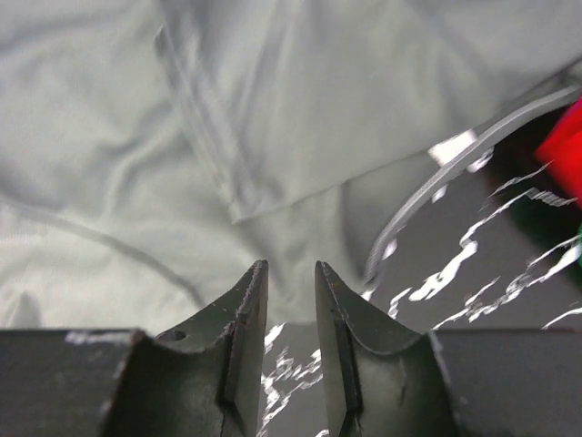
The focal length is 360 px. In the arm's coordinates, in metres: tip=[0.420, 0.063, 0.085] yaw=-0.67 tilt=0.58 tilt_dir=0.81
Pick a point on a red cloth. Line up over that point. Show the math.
Red cloth: at (560, 150)
Spot straight below the gripper: (284, 218)
Offset right in the picture ≈ 0.131 m
Offset up in the picture ≈ 0.045 m
Picture right, in the arm's axes = (cos(yaw), sin(yaw)) = (cos(-0.67), sin(-0.67)) = (0.784, -0.621)
Picture up, in the arm's axes = (-sin(yaw), cos(yaw)) = (0.621, 0.784)
Move = offset right × picture right + offset up × picture up = 0.131 × (0.784, -0.621) + 0.045 × (0.621, 0.784) = (0.131, -0.046) m
Target = tip + move = (0.420, 0.063) + (0.131, -0.046) = (0.551, 0.017) m
Length of the move = √(0.131² + (-0.046)²) = 0.139 m
Lined up already (within 0.02 m)? 0.139 ≥ 0.02, so no
